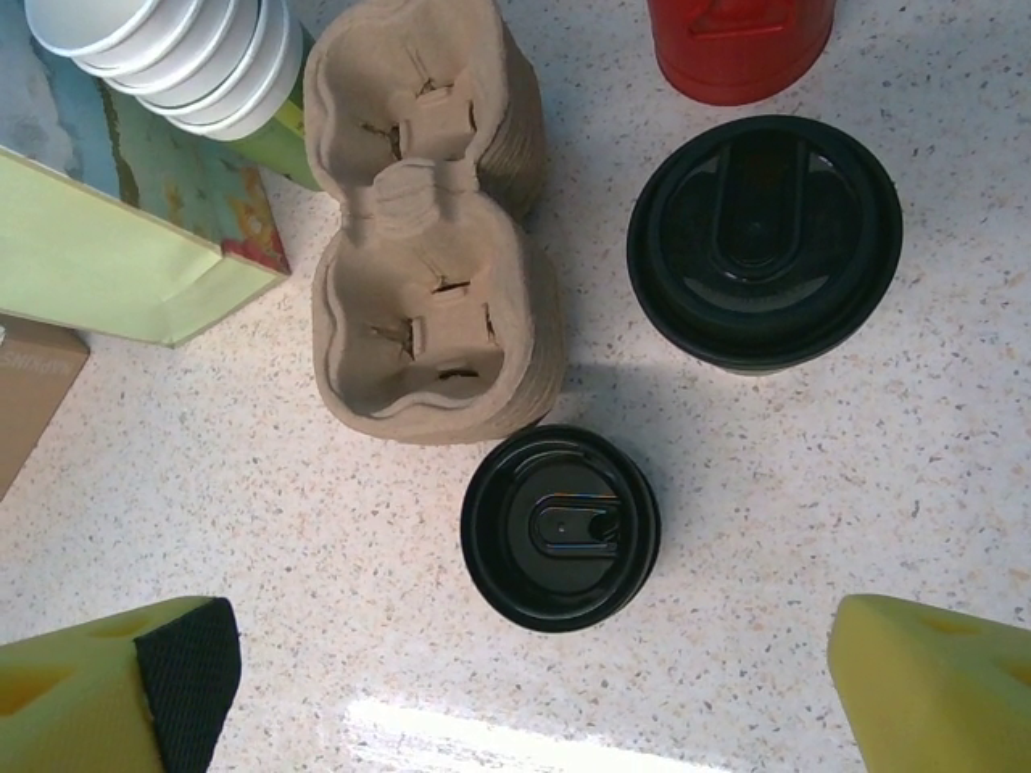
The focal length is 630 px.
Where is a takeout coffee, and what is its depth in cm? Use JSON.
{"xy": [764, 242], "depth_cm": 20.4}
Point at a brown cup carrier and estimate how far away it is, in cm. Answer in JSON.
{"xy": [432, 306], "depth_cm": 32.0}
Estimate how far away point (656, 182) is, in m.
0.23
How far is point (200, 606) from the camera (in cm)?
8.5
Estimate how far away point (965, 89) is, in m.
0.30
